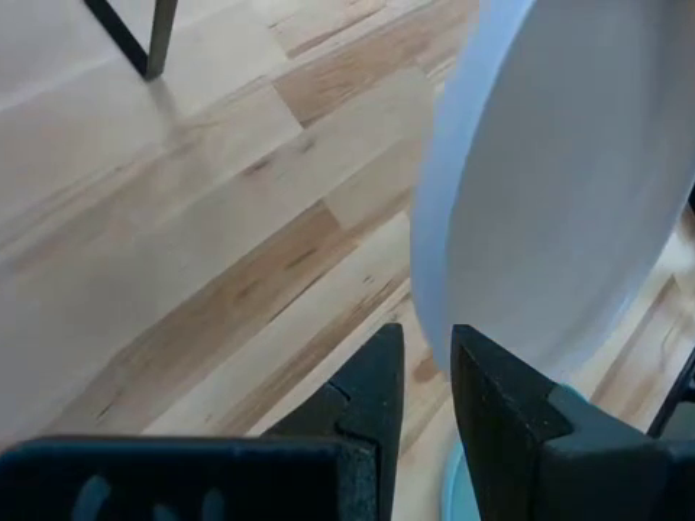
the surface at 217,400 observed depth - 29.4 cm
Euclidean distance the surface at 217,400 to the surface at 217,269 - 8.0 cm
farther target (the surface at 36,284, the surface at 258,103) - the surface at 258,103
